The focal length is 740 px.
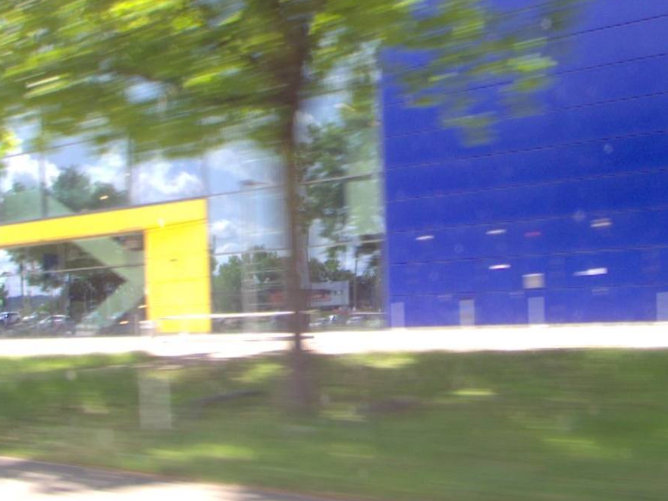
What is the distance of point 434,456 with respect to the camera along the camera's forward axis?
20.9 feet

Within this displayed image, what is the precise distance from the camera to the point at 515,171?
2362 cm

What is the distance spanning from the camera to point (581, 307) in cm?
2242

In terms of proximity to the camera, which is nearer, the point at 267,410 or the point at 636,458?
the point at 636,458

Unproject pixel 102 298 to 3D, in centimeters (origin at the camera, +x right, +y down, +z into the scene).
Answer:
(-1719, 337, 5439)

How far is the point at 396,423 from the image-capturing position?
871 cm

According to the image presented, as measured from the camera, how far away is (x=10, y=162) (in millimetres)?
16602

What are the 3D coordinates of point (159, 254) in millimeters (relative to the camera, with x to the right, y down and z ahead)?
(-7301, 173, 30980)

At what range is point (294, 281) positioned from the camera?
8589 millimetres

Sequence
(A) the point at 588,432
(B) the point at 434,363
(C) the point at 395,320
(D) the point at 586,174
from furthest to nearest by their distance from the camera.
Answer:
(C) the point at 395,320 > (D) the point at 586,174 > (B) the point at 434,363 > (A) the point at 588,432

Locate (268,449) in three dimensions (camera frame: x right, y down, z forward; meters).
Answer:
(-0.63, 1.81, 6.89)

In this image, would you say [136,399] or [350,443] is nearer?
[350,443]

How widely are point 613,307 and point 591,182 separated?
11.8 ft

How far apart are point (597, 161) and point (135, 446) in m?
18.7

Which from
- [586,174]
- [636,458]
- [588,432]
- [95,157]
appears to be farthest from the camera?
[586,174]

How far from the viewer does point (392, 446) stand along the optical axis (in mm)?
7137

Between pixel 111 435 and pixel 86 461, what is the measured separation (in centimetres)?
120

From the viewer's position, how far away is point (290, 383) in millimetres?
8490

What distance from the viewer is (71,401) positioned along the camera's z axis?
10.2 m

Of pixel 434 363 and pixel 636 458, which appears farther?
pixel 434 363

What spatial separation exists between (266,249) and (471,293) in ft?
26.2

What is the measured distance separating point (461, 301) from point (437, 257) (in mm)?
1591

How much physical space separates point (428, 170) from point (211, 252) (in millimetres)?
9080
